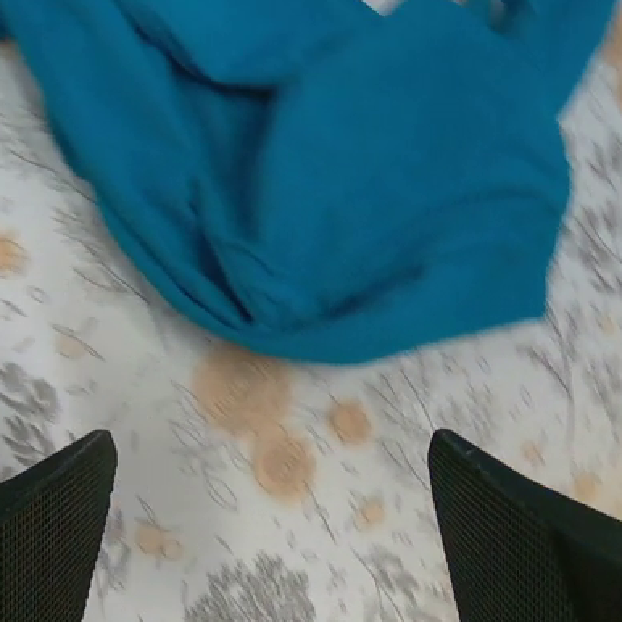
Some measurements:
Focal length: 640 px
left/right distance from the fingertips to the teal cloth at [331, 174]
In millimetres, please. Estimate: 24mm to the right.
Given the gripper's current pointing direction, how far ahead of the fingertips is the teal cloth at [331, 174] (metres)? Looks like 0.157m.
